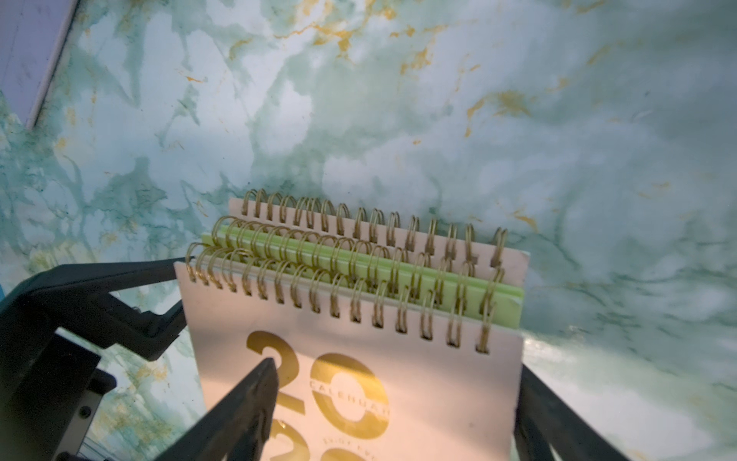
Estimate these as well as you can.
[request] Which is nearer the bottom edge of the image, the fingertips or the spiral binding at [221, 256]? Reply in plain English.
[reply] The fingertips are closer to the bottom edge than the spiral binding at [221, 256].
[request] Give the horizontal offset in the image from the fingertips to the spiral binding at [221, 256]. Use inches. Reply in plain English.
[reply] The side offset from the fingertips to the spiral binding at [221, 256] works out to 3.0 in to the left.
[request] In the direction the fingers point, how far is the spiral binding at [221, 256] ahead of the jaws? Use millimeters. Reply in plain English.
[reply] To be level with the spiral binding at [221, 256], the gripper must still advance 37 mm.
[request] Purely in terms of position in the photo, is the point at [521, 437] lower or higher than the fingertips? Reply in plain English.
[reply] The point at [521, 437] is lower in the photo.
